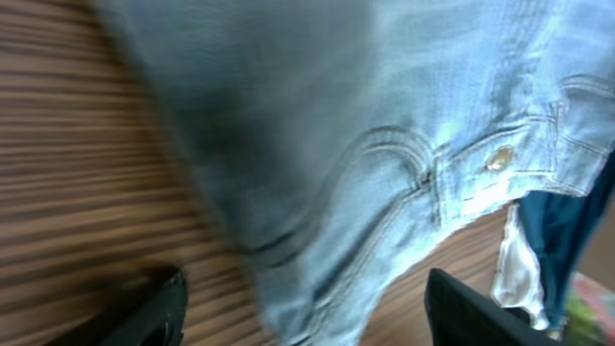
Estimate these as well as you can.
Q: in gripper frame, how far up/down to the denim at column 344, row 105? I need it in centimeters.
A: 4.4 cm up
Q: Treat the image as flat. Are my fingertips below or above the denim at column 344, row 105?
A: below
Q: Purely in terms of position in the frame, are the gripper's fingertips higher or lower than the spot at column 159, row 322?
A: higher
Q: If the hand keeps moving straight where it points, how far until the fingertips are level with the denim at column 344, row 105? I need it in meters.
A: roughly 0.044 m
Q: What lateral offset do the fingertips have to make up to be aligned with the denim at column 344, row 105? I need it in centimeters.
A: 1.4 cm right
